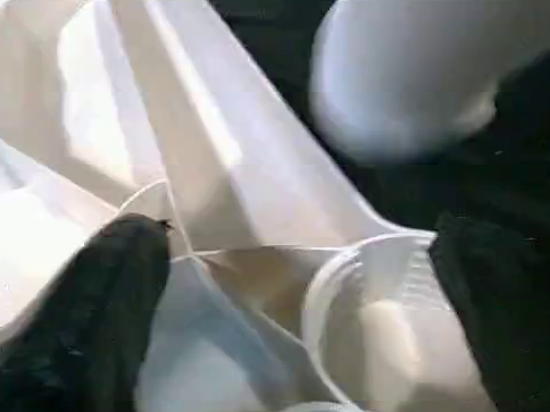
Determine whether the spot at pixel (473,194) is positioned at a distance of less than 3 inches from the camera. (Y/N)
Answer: N
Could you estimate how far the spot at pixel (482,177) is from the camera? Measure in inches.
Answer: 7.0 inches
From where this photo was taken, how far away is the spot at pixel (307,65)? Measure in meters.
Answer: 0.264 meters
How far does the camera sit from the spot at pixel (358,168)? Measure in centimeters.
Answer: 19.3 centimeters
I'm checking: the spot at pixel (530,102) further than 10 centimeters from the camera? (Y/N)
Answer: Y
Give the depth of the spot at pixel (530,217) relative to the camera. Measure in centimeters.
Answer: 16.1 centimeters
